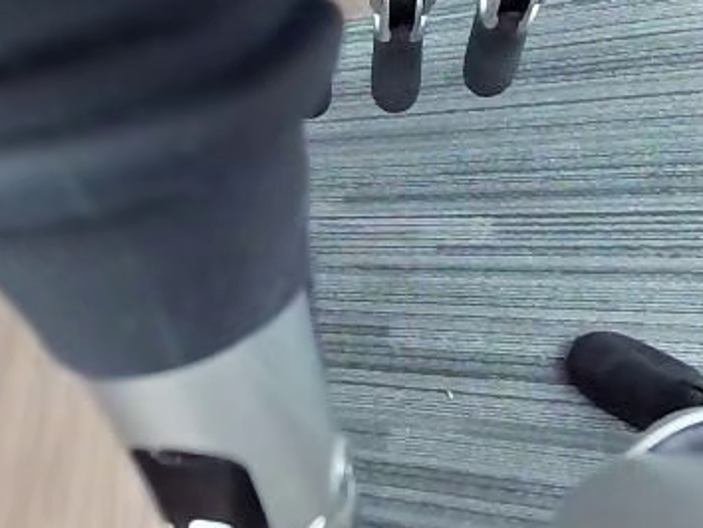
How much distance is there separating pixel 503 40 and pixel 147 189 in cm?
14.4

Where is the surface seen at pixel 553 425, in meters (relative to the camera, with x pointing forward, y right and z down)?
(0.563, 0.182, 0.146)

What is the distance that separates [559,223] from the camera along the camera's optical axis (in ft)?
1.92

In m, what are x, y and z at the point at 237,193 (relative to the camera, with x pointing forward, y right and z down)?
(0.076, -0.015, -0.009)

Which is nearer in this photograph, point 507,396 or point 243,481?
point 243,481

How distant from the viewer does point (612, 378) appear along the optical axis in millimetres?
532

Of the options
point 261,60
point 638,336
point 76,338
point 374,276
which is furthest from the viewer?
point 374,276

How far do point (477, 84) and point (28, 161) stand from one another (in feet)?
0.55

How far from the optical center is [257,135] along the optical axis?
0.07m

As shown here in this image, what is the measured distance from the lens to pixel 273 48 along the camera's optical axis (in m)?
0.06

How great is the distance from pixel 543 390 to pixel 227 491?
52.3 cm

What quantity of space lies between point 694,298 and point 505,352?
0.17 meters

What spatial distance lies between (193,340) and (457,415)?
0.54 meters

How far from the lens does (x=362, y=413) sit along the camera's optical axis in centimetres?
62.2

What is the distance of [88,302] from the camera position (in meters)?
0.08

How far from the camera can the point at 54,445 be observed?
64.9 centimetres

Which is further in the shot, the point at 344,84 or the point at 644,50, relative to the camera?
the point at 344,84

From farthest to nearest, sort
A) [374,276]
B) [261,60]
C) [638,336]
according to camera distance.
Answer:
[374,276]
[638,336]
[261,60]

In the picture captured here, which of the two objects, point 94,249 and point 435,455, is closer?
point 94,249

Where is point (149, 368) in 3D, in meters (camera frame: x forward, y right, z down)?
(0.082, -0.028, 0.014)

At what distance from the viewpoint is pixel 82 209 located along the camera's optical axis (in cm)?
6.8

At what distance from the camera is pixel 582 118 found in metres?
0.59

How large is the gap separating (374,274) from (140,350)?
56.1 centimetres
